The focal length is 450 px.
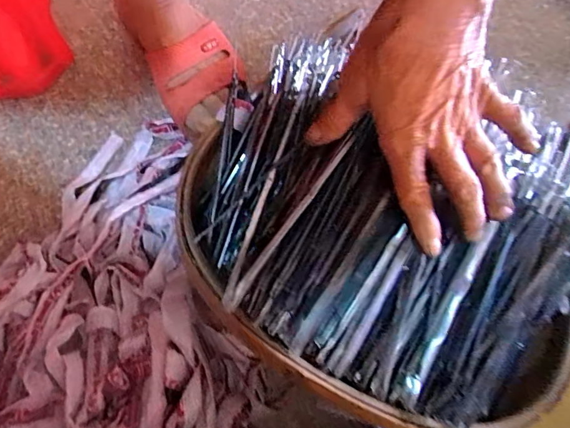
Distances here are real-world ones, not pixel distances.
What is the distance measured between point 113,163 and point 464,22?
37.9 cm

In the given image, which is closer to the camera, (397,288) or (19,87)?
(397,288)

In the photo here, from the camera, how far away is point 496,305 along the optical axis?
32.0cm

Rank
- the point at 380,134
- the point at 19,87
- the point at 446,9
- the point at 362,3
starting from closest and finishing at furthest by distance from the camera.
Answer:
the point at 446,9 < the point at 380,134 < the point at 19,87 < the point at 362,3

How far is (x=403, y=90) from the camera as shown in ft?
0.796

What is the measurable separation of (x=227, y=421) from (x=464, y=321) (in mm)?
209

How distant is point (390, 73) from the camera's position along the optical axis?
24.2 centimetres

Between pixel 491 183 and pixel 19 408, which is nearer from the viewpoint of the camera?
pixel 491 183

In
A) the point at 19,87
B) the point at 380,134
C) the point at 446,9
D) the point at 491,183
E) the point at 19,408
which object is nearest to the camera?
the point at 446,9

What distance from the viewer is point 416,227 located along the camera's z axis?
0.955 ft

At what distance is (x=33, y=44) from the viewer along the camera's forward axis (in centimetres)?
45.7

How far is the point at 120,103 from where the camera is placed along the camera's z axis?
0.498 meters

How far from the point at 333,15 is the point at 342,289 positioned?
38.9cm

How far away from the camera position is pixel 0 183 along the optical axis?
18.27 inches

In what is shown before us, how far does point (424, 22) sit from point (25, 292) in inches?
15.46

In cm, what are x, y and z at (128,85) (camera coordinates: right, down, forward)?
(-18.1, -15.0, 50.3)

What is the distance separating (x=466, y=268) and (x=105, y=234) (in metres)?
0.306

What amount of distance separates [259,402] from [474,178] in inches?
10.79

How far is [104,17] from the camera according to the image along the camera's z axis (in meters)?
0.525

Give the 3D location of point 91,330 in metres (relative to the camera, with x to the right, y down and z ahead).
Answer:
(-0.167, 0.101, 0.387)

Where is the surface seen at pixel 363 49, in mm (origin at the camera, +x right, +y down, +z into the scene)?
(45, -95, 255)

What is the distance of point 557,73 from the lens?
1.796 feet

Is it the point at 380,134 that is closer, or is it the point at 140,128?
the point at 380,134
